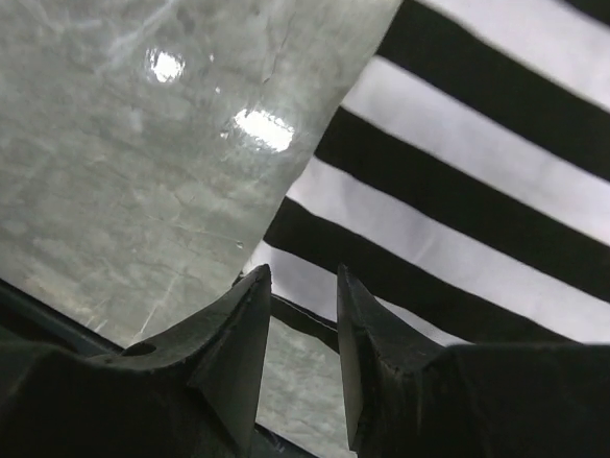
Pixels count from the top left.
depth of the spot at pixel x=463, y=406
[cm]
Roughly 3 centimetres.
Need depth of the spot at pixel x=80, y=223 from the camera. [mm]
It's 176 millimetres away.
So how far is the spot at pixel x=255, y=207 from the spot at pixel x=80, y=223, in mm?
Close to 78 millimetres.
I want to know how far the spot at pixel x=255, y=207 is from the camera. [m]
Somewhere near 0.16 metres.
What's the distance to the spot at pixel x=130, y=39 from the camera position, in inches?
Roughly 6 inches.
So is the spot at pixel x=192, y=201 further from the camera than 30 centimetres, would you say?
no
